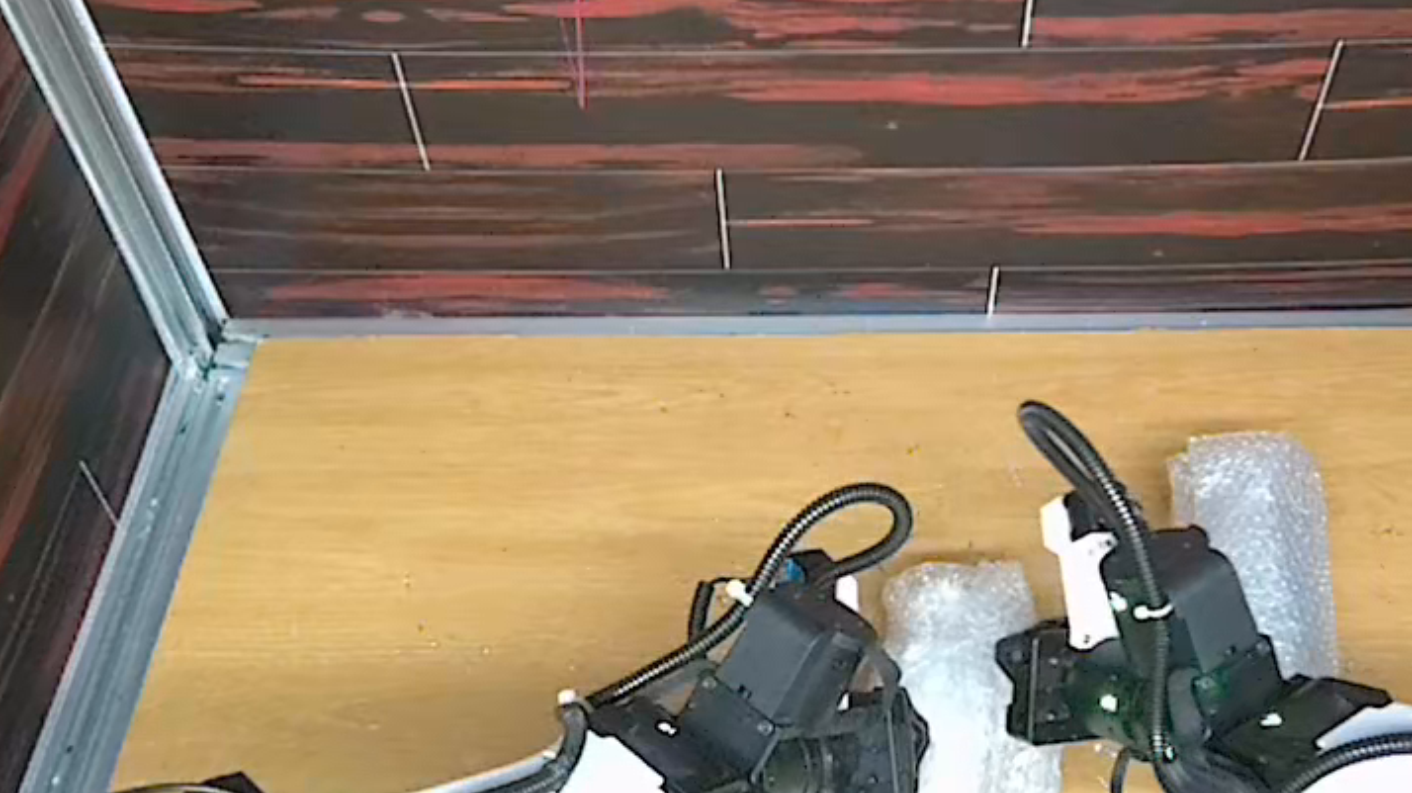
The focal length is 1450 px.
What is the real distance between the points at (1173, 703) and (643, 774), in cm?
26.2
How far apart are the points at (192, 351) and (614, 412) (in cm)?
38.7
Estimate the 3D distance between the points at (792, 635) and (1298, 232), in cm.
68.5
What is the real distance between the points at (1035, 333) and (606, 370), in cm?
36.4
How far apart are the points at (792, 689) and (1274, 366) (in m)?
0.665
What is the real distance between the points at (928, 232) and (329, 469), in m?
0.509
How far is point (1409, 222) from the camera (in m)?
1.185
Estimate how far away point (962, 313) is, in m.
1.239
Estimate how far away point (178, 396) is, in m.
1.241
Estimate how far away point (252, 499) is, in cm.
109.8
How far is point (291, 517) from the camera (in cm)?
110.4
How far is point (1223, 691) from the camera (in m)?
0.710
